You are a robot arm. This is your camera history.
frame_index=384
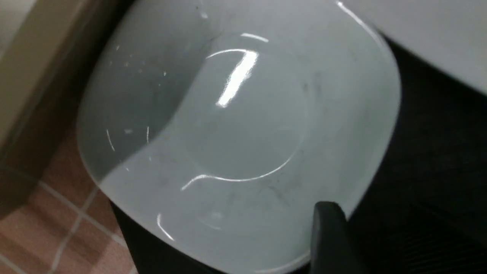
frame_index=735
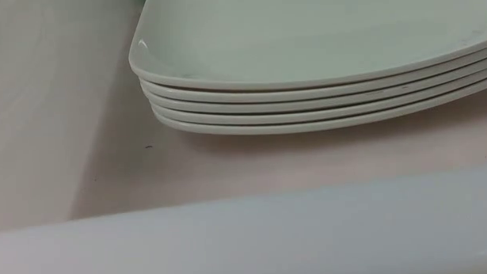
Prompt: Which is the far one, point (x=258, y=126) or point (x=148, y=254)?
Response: point (x=258, y=126)

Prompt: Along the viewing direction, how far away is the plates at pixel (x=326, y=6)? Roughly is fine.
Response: 48 centimeters

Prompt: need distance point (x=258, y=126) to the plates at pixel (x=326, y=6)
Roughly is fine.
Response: 14 centimeters

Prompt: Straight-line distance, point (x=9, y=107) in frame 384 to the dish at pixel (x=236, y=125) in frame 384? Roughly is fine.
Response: 9 centimeters

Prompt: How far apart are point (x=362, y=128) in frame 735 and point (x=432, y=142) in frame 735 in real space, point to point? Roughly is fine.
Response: 4 centimeters

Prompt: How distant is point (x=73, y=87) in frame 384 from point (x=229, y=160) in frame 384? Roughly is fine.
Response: 7 centimeters

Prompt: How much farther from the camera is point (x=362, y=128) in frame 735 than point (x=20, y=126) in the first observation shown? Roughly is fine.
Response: 32 centimeters

